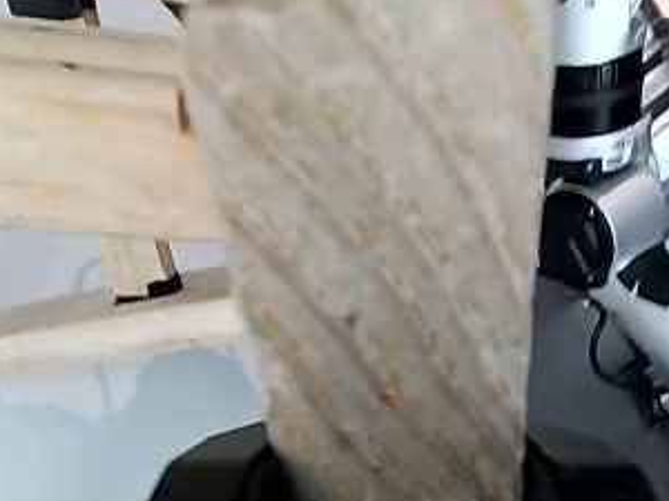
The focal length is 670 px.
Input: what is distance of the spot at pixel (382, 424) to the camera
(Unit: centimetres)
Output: about 7 cm
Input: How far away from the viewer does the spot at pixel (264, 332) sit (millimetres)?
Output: about 73 mm
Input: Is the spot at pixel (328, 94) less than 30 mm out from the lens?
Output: no
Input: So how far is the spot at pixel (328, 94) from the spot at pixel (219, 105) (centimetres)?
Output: about 1 cm
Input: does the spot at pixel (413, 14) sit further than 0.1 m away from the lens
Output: no
